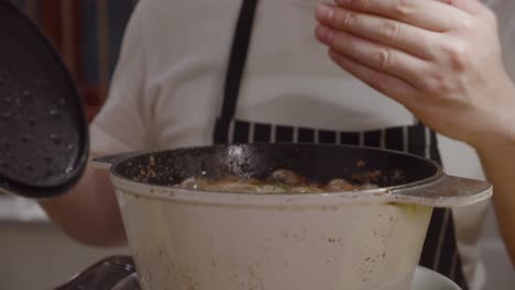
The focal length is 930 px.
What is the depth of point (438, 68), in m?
0.932
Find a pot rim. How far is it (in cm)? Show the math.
Position in the image: (271, 197)
Endpoints: (119, 187), (442, 177)
Span in pixels = √((442 - 119)² + (187 - 177)²) = 323 px
True span ≈ 23.6 cm
Depth = focal length × true span / span in pixels = 930 × 23.6 / 323 = 68.0 cm
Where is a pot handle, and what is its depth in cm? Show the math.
Position in the image: (445, 192)
Endpoints: (391, 196), (492, 188)
Span in pixels = √((492 - 391)² + (196 - 188)²) = 101 px
True span ≈ 7.5 cm
Depth = focal length × true span / span in pixels = 930 × 7.5 / 101 = 69.1 cm
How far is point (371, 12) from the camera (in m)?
0.926
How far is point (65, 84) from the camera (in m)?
1.022
